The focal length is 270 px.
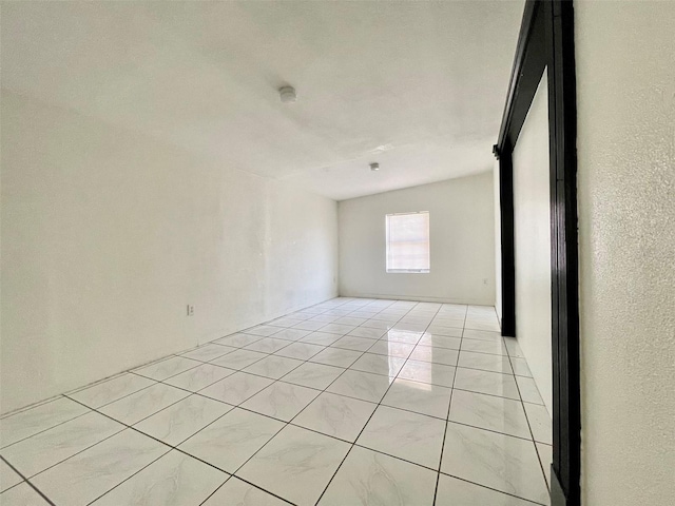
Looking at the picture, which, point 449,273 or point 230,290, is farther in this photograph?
point 449,273

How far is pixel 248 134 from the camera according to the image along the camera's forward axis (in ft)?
8.80

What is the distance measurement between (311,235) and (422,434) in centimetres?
420

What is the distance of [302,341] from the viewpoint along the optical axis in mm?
3164

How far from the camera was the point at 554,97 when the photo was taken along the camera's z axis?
971 mm

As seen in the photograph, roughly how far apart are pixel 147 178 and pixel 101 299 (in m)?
1.19

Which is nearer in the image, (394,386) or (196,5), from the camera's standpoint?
(196,5)

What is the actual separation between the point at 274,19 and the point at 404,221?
4692 mm

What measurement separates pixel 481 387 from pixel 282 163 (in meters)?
3.28

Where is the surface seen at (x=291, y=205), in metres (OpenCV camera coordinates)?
(-0.82, -0.86, 4.74)

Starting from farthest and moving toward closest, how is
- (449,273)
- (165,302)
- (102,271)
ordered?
(449,273)
(165,302)
(102,271)

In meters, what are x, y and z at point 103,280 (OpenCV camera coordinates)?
(-2.00, 0.24, 2.27)

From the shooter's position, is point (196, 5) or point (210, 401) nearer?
point (196, 5)

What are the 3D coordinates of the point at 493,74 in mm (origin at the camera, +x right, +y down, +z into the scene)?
(1121, -1288, 1911)

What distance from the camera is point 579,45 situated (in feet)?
2.77

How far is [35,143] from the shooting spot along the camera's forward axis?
76.0 inches

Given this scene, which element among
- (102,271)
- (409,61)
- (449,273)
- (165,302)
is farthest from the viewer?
(449,273)

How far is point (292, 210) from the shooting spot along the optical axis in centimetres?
477

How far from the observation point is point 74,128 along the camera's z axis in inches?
84.0

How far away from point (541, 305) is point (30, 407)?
360 centimetres

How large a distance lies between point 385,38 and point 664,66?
1423 millimetres

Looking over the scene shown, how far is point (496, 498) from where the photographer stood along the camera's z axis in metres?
1.09

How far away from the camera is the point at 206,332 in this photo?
3.17 metres
